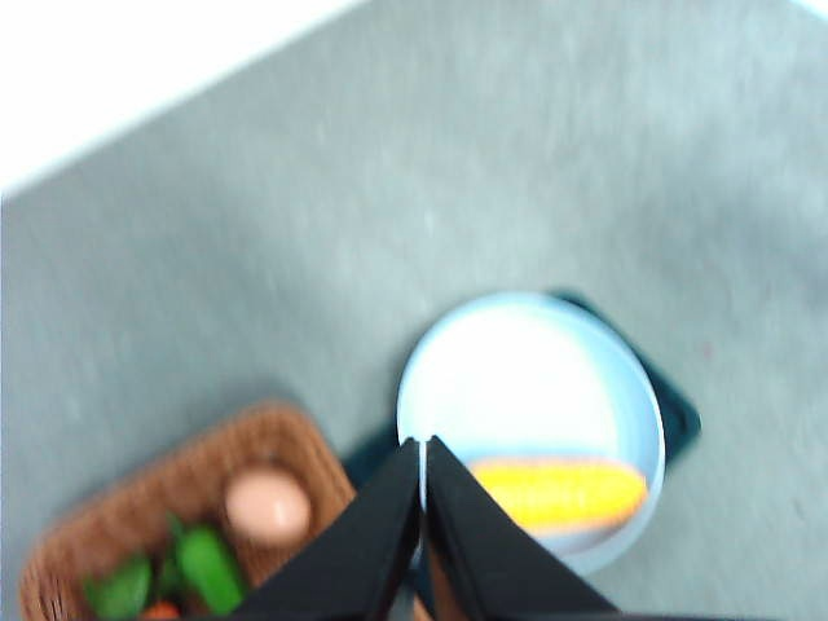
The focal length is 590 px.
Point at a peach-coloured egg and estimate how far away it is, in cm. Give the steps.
Position in the image: (265, 501)
Edges: (225, 506), (309, 506)
Size in the image = 309 - 225 = 84 px
True size ≈ 5.6 cm
Depth = focal length * true size / size in the image = 590 * 5.6 / 84 = 39.3 cm
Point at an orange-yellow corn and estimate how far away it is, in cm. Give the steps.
Position in the image: (547, 494)
Edges: (558, 459), (558, 529)
Size in the image = 529 - 459 = 70 px
True size ≈ 4.9 cm
Depth = focal length * true size / size in the image = 590 * 4.9 / 70 = 41.3 cm
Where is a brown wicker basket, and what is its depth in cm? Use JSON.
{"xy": [119, 524], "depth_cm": 38.9}
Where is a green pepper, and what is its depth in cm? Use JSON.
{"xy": [205, 562], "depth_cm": 38.3}
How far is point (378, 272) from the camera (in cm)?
53.8
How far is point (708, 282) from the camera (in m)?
0.545
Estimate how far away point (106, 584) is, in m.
0.375
